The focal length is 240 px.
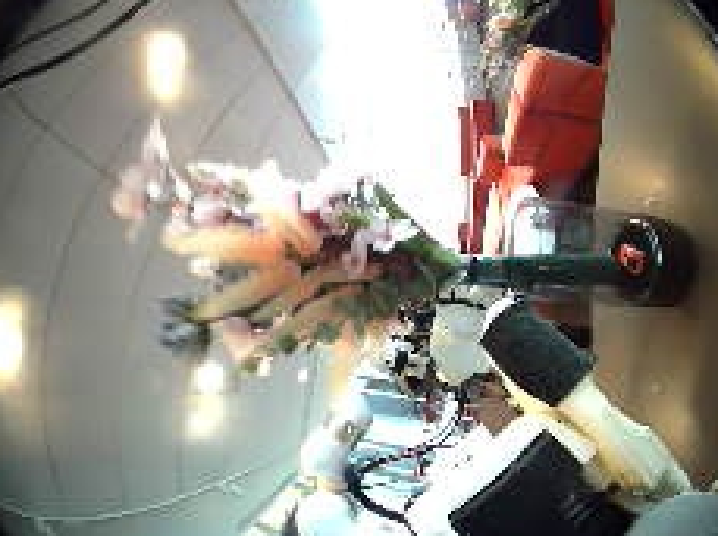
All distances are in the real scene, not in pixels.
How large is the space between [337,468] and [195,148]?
8.571 ft

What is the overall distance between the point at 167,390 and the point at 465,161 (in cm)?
553.9

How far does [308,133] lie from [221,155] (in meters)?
2.24

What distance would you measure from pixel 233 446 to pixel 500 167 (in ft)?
12.56

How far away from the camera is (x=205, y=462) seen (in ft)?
4.76

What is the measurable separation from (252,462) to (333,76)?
683.0 centimetres

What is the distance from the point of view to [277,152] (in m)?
3.09

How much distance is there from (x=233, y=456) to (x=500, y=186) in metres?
3.84

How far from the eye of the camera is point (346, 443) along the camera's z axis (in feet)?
1.27

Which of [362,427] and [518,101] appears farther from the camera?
[518,101]

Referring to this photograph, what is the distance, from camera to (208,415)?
1.64m

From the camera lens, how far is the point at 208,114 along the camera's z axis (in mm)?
1962

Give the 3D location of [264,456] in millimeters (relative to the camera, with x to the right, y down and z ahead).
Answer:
(-1136, 2187, 2165)

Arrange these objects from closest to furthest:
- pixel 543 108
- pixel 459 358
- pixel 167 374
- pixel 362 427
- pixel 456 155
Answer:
pixel 459 358, pixel 362 427, pixel 543 108, pixel 167 374, pixel 456 155

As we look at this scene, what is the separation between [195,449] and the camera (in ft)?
4.61

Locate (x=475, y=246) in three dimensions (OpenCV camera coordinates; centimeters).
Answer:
(212.3, -43.1, 408.7)

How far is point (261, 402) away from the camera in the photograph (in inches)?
91.19

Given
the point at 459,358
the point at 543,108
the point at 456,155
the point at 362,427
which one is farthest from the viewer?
the point at 456,155

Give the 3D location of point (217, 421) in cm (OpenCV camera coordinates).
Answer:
(-132.4, 138.8, 171.6)

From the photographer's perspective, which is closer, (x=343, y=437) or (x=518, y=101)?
(x=343, y=437)

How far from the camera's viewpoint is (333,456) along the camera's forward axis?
0.36m

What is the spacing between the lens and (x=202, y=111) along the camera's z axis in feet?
6.17
